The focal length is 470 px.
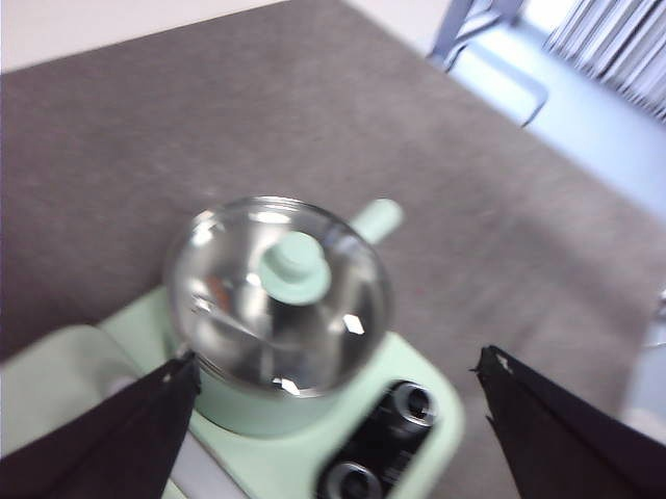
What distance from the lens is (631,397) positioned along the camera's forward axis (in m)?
0.53

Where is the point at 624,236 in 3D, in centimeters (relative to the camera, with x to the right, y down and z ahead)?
(42.4, -2.0, 70.9)

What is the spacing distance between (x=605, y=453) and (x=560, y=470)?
1.4 cm

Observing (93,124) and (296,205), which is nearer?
(296,205)

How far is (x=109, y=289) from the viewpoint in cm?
44.2

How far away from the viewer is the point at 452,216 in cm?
63.3

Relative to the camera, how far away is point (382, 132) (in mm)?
701

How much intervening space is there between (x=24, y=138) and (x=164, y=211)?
0.17 metres

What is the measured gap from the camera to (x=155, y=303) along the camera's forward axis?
0.39 meters

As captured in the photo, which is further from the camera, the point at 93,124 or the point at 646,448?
the point at 93,124

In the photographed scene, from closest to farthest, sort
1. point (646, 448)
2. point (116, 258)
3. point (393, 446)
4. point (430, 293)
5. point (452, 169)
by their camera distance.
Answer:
1. point (646, 448)
2. point (393, 446)
3. point (116, 258)
4. point (430, 293)
5. point (452, 169)

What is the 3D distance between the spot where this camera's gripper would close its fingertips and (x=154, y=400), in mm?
47

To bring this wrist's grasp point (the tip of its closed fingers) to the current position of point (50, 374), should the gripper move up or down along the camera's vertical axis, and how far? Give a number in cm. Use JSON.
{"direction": "down", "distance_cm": 5.2}

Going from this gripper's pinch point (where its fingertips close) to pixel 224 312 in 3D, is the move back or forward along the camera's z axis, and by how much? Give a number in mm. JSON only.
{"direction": "forward", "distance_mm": 182}

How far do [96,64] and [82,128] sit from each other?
0.12 metres

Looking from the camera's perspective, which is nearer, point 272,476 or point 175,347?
point 272,476

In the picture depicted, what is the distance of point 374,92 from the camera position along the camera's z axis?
2.490 ft

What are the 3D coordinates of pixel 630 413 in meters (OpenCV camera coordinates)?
(0.315, 0.178, 0.516)

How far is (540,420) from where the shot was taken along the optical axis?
91 millimetres

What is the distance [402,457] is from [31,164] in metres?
0.47

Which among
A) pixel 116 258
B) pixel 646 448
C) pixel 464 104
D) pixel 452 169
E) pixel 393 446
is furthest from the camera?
pixel 464 104

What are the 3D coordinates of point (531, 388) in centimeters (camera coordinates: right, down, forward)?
(3.8, 2.8, 9.6)

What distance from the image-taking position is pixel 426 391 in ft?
1.28

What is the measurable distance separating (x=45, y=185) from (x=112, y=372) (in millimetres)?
272

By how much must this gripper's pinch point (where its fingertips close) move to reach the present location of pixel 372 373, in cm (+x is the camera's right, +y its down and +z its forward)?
(2.6, 7.7, 28.3)

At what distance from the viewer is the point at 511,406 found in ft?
0.33

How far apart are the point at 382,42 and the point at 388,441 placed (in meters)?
0.73
